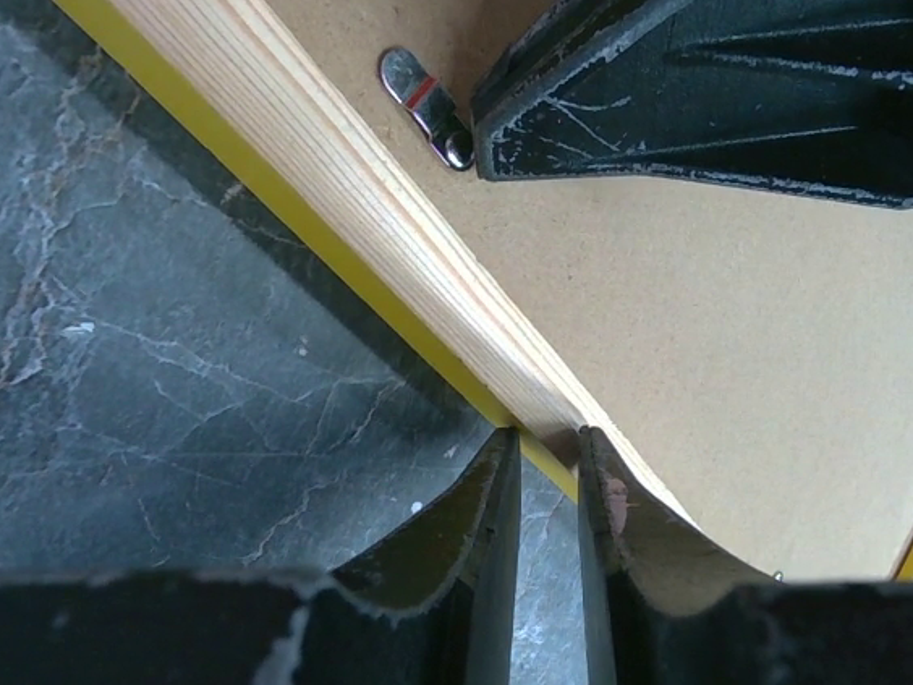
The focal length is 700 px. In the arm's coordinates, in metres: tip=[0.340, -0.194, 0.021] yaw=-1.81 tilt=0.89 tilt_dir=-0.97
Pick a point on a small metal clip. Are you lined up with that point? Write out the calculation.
Small metal clip: pixel (413, 86)
Where the gripper would land if lowered vertically: (545, 442)
Error right in the picture ≈ -0.027 m
Error up in the picture ≈ 0.071 m
Picture right, in the arm's axes = (cos(yaw), sin(yaw)) = (cos(-1.81), sin(-1.81)) = (-0.237, -0.972)
Picture up, in the arm's axes = (-sin(yaw), cos(yaw)) = (0.972, -0.237)
Move = error right × picture right + error up × picture up = -0.027 × (-0.237, -0.972) + 0.071 × (0.972, -0.237) = (0.075, 0.009) m
New position = tip + move = (0.340, -0.194) + (0.075, 0.009) = (0.415, -0.185) m
Distance to move = √(0.075² + 0.009²) = 0.076 m
Lined up (within 0.02 m)? 0.076 ≥ 0.02, so no
